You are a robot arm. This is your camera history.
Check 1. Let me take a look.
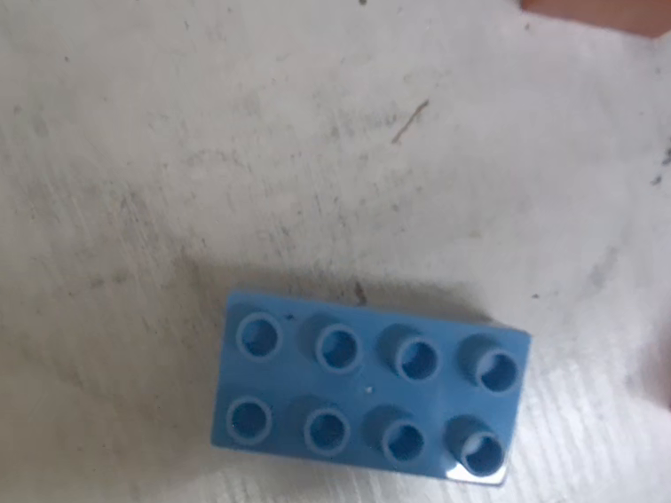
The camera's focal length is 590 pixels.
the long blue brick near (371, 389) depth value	12 cm
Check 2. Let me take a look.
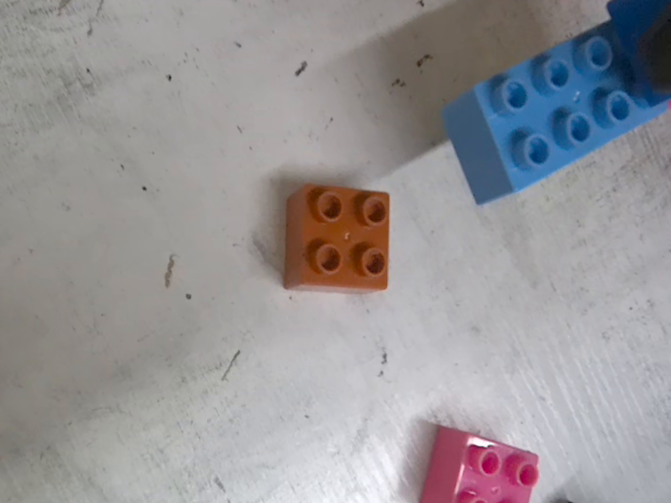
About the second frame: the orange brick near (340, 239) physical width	4 cm
